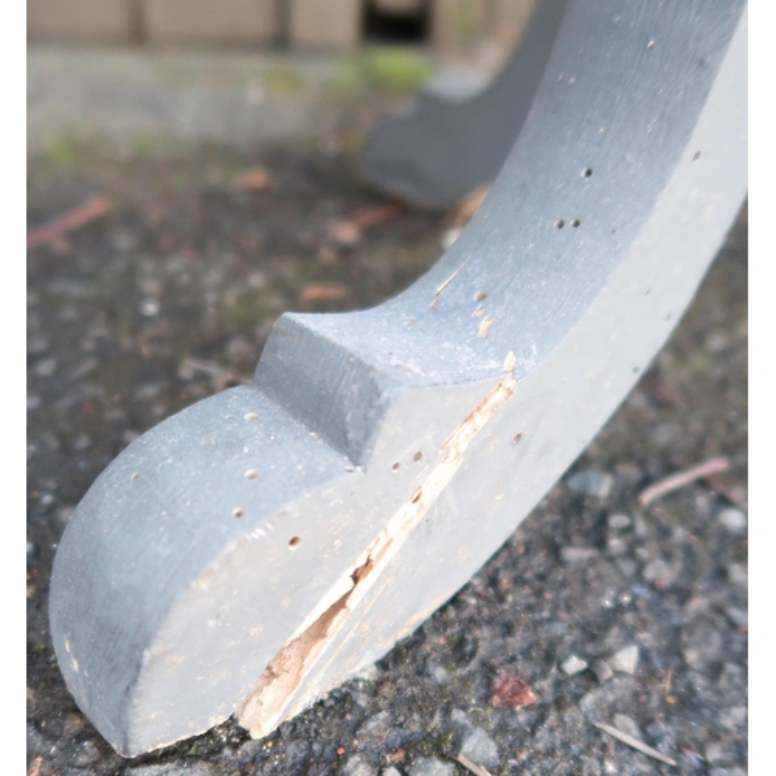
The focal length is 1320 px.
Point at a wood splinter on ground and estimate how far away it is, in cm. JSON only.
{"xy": [683, 478], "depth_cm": 32.8}
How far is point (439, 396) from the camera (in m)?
0.236
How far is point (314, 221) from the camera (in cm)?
41.5
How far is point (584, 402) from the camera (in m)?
0.266
